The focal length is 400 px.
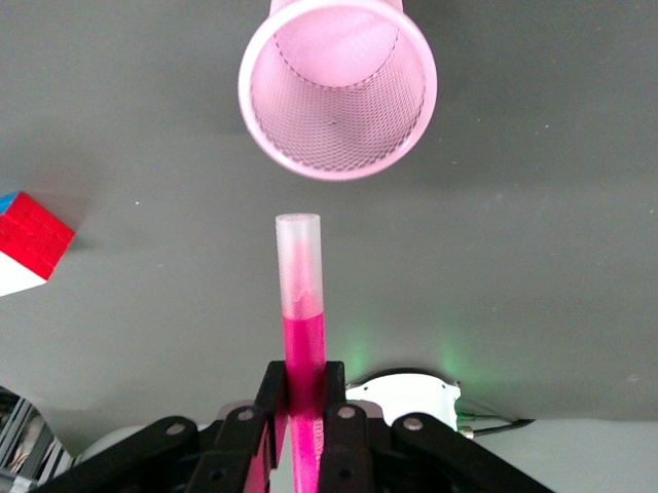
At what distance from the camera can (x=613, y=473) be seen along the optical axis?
30.42 inches

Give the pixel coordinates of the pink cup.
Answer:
[337, 88]

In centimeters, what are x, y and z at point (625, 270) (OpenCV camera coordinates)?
(32.0, 2.1, 43.0)

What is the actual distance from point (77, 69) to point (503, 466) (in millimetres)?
324

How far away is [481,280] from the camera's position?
0.445 metres

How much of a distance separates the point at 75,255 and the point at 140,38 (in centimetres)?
25.7

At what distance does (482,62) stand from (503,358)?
458mm

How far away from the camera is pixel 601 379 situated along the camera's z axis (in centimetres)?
64.2

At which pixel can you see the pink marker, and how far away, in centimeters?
(300, 307), 13.9 centimeters

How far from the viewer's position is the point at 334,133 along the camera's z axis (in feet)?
0.772

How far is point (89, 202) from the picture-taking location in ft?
1.173

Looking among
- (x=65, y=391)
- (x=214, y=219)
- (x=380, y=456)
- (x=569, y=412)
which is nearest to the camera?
(x=380, y=456)

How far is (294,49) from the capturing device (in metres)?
0.250

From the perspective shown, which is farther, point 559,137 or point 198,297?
point 198,297

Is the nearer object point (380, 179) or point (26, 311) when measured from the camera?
point (380, 179)

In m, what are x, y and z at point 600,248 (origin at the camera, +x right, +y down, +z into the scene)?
(0.274, -0.003, 0.402)

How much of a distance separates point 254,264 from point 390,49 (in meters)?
0.254

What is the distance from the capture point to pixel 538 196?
1.154 ft

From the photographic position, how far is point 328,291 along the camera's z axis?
46.1 cm
